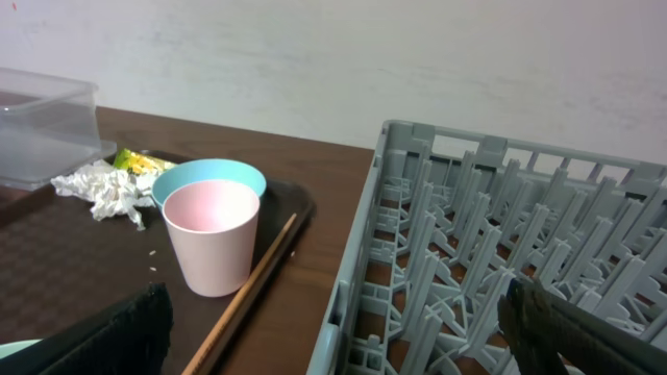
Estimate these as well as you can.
- Gust hitting the white tissue on its centre-facing side: would it move right or left in the photo?
- left
- For the shortest reach from an image edge to the brown serving tray @ (77, 261), should the arm enter from the left or right edge?
- left
